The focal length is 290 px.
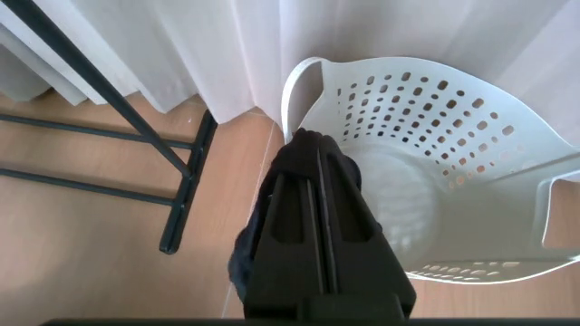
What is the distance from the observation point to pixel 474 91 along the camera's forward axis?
54.9 cm

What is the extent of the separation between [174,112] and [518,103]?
0.847 m

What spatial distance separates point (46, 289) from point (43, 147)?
0.416m

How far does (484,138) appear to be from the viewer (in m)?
0.585

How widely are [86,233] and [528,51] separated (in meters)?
1.026

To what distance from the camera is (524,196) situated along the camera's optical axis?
504 mm

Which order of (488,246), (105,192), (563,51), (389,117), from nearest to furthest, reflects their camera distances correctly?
1. (563,51)
2. (488,246)
3. (389,117)
4. (105,192)

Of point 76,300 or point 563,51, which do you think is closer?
point 563,51

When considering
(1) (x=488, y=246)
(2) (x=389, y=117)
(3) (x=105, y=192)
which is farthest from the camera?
(3) (x=105, y=192)

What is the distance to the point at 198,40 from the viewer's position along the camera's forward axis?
23.39 inches

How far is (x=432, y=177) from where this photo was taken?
75.4 centimetres

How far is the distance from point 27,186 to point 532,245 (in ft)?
3.853

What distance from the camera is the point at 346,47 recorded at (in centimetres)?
58.1

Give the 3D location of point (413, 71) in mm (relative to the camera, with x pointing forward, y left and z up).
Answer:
(575, -244, 177)

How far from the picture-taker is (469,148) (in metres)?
0.627

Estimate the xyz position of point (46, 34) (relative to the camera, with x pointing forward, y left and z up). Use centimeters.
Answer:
(34.5, 28.4, 15.0)

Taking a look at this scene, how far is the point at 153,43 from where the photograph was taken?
2.239ft

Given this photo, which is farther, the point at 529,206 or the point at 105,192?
the point at 105,192

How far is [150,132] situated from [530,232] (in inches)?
26.57

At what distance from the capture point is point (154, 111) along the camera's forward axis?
0.910m

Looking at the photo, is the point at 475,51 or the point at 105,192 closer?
the point at 475,51

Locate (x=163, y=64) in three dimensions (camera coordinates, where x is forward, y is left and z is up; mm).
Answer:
(741, 312, 246)

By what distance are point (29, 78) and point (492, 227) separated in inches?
49.46
